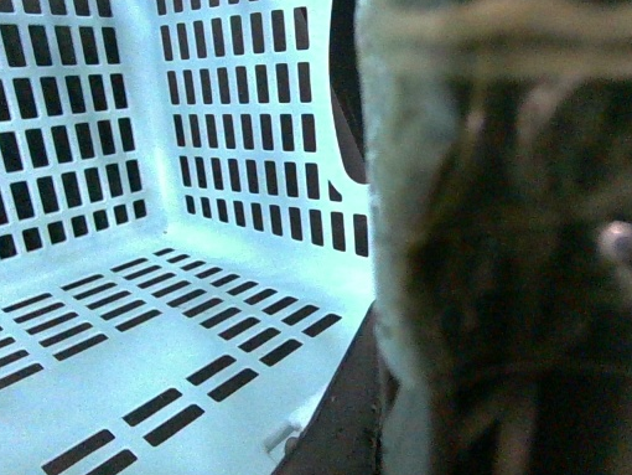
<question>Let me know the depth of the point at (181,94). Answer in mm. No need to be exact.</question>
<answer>332</answer>
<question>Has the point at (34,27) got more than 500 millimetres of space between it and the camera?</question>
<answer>no</answer>
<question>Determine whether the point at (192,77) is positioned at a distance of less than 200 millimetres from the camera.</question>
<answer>no</answer>
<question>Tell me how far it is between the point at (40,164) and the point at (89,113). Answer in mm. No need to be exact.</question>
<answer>44</answer>
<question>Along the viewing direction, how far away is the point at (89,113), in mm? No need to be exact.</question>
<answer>319</answer>
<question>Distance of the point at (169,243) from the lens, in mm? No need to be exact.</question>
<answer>358</answer>
